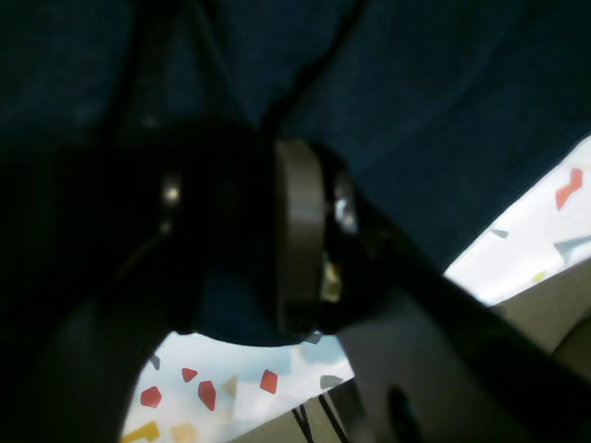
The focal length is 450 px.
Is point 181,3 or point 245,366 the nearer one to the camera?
point 181,3

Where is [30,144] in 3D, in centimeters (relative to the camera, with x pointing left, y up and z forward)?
(7.2, 2.1, 11.4)

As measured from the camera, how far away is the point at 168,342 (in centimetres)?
18.1

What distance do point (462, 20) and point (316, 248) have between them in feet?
0.325

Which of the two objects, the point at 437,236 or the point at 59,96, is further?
the point at 437,236

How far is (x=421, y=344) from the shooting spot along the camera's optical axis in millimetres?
69

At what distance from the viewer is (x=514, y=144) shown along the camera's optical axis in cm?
17.5

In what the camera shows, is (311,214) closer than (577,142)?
Yes

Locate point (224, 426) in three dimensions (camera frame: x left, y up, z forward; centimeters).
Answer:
(3.0, -8.6, 19.1)

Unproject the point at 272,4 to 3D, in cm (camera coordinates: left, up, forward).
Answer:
(0.6, 5.7, 11.4)

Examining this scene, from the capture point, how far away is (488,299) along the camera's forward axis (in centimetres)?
20.7

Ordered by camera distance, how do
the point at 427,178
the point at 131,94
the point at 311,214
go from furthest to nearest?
the point at 427,178, the point at 131,94, the point at 311,214

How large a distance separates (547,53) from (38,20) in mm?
166

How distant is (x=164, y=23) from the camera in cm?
11.4

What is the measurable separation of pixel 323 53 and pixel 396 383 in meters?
0.088

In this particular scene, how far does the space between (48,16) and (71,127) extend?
30mm

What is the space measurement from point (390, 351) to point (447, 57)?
103mm

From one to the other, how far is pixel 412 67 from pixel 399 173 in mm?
35

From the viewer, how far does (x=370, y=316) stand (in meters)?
0.084

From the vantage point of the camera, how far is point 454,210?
0.175 m

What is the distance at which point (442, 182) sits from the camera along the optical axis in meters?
0.168

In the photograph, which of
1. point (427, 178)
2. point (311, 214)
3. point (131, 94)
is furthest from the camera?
point (427, 178)

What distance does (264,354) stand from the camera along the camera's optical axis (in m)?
0.186
